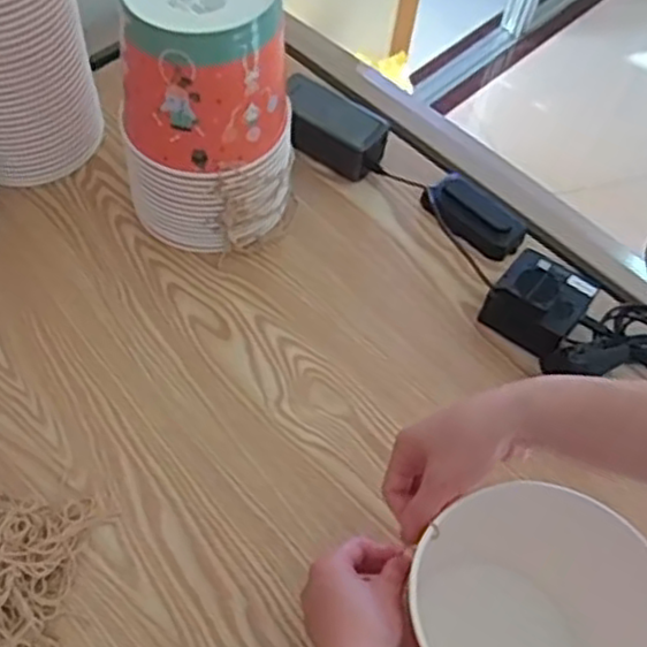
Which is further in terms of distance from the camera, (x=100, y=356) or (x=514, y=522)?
(x=100, y=356)

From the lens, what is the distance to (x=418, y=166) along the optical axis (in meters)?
0.86

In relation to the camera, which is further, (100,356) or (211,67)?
(100,356)

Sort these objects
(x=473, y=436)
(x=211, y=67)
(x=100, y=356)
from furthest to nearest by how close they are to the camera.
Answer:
(x=100, y=356) → (x=211, y=67) → (x=473, y=436)

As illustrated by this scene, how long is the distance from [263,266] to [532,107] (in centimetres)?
152.8

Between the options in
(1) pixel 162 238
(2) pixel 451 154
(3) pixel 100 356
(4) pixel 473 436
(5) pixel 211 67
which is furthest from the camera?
(2) pixel 451 154

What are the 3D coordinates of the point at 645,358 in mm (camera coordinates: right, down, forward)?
(289, 35, 744)

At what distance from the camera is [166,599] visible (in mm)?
582

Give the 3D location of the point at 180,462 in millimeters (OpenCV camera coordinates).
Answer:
(-125, 121, 646)

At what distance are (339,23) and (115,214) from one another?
0.93m

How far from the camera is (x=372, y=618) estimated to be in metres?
0.47

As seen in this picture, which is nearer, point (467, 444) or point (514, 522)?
point (467, 444)

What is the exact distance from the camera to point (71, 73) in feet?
2.49

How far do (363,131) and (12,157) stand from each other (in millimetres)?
368

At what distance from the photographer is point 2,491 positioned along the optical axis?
60.9cm

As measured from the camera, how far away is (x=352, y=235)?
80.5 centimetres

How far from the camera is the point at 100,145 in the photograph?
2.772 feet

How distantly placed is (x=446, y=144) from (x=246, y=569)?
0.53 meters

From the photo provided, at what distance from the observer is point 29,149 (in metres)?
0.78

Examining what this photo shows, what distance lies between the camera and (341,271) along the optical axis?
78.1 cm

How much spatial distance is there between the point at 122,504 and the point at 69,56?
0.45 metres

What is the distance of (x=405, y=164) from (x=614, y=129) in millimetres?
1486

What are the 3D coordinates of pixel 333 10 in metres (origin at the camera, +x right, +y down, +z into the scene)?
(0.011, -0.607, 1.557)
